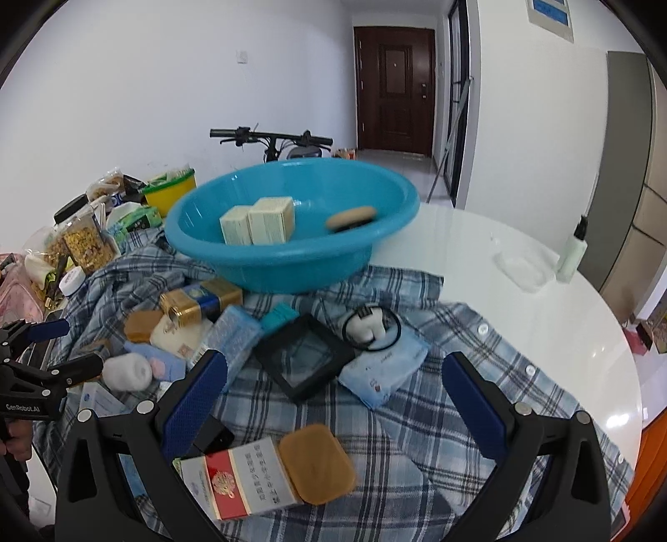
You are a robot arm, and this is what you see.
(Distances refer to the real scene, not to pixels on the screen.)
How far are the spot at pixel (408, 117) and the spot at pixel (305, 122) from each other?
~2274 mm
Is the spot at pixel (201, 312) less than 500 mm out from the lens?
yep
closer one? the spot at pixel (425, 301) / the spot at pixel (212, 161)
the spot at pixel (425, 301)
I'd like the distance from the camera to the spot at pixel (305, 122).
~1858 mm
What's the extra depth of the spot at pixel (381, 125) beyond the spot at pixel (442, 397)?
~3255 mm
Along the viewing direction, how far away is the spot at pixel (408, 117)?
~3231 mm
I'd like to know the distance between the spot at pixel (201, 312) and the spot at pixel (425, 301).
~243 mm
